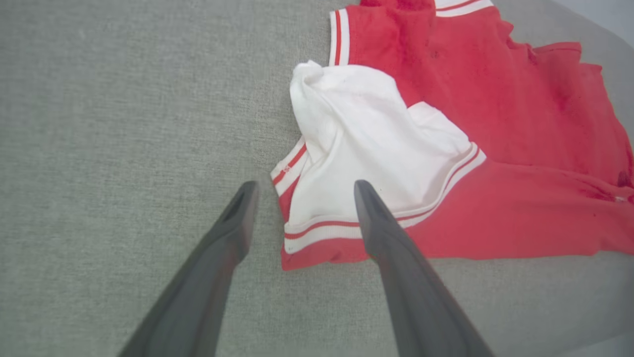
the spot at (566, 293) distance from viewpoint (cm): 23
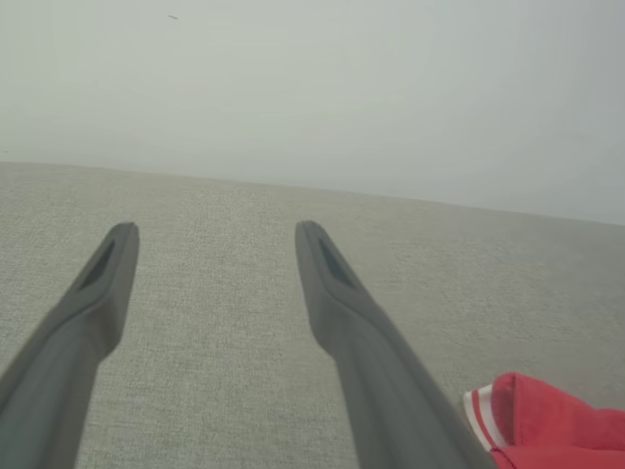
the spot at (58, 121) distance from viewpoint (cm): 56
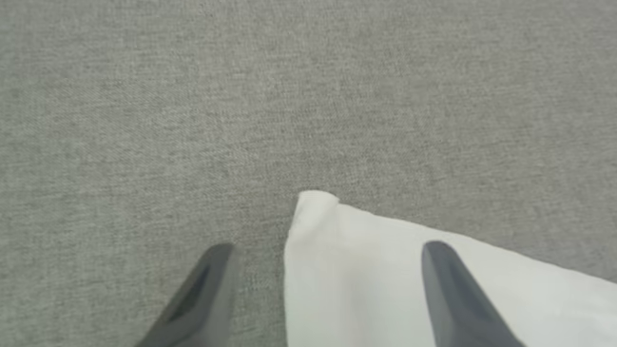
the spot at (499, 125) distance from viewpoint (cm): 20
